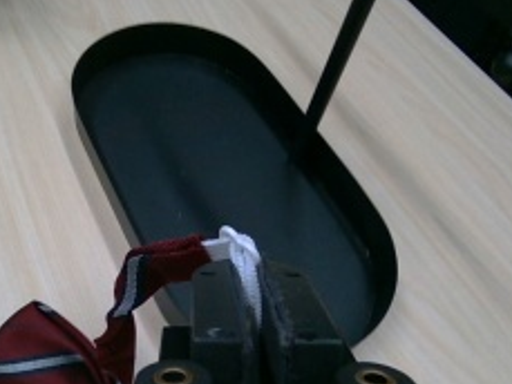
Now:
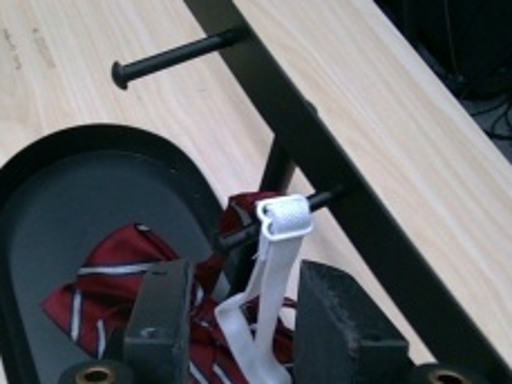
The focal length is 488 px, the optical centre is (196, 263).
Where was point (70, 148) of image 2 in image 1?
[141, 43]
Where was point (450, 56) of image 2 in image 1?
hidden
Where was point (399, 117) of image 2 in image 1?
[406, 48]
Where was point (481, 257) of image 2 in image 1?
[486, 147]
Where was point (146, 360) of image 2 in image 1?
on the gripper
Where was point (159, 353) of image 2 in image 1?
on the gripper
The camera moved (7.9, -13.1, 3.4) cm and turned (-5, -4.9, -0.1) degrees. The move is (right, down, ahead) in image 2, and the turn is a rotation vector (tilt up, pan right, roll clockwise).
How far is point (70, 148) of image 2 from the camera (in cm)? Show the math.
Match in image 1: (141, 43)
Lens distortion: small
Without the rotation = (141, 43) rotated by (5, 4.9, 0.1) degrees = (182, -9)
Disparity in y = -9 - 148 = -157 px
Pixels from centre = -9 - 263 = -272 px
Depth = (focal length * move down - pixels from centre * move ahead) / disparity = (488 * (-13.1) - (-272) * 3.4) / (-157) = (-6392.8 - (-924.8)) / (-157) = -5468 / (-157) = 34.8 cm
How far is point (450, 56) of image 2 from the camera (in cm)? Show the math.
Match in image 1: hidden, so can't triangulate
Depth ~ 128.0 cm
